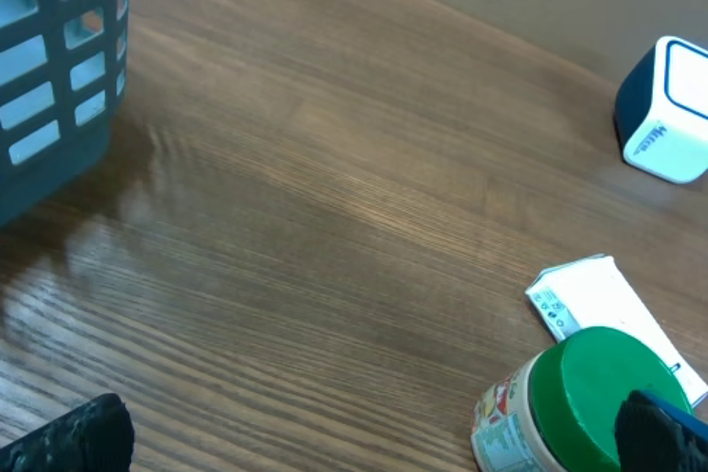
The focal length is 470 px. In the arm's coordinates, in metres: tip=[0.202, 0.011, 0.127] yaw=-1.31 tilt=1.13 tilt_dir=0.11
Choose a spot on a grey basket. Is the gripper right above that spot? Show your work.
Grey basket: at (18, 48)
Spot straight below the gripper: below the image
Offset right in the image: about -0.130 m
Offset up in the image: about 0.135 m
Image right, in the arm's axes = (cos(yaw), sin(yaw)) = (cos(-1.31), sin(-1.31)) = (0.258, -0.966)
Image up, in the arm's axes = (-sin(yaw), cos(yaw)) = (0.966, 0.258)
Move = offset right * image right + offset up * image up = -0.130 * (0.258, -0.966) + 0.135 * (0.966, 0.258) = (0.097, 0.160) m
New position = tip + move = (0.202, 0.011) + (0.097, 0.160) = (0.299, 0.171) m
Distance to move = sqrt(0.097^2 + 0.160^2) = 0.187 m
Lined up (within 0.02 m)? 0.187 >= 0.02, so no
